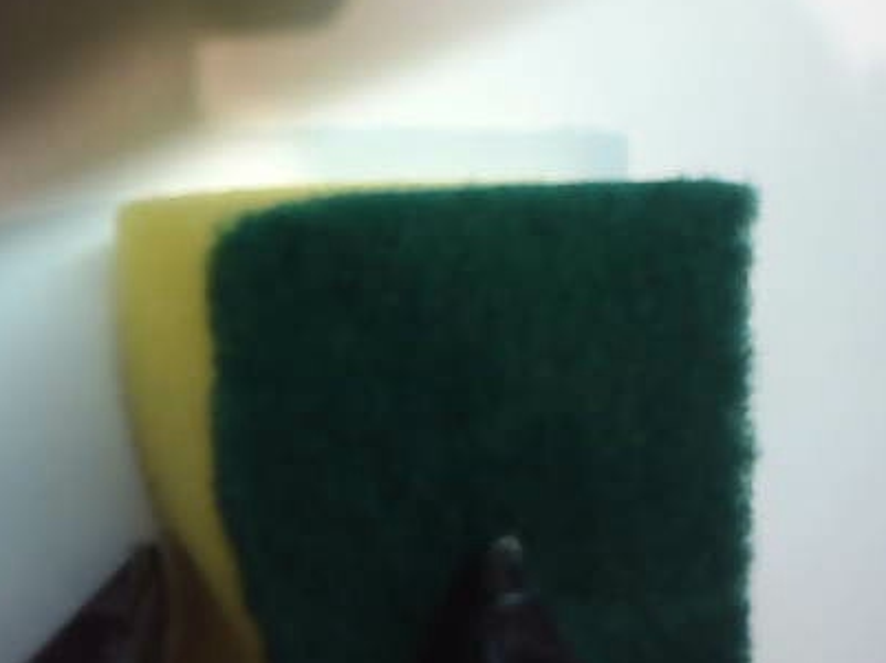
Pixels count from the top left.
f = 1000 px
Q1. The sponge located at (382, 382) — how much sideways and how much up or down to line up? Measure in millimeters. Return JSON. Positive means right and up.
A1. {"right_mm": 6, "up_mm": 22}

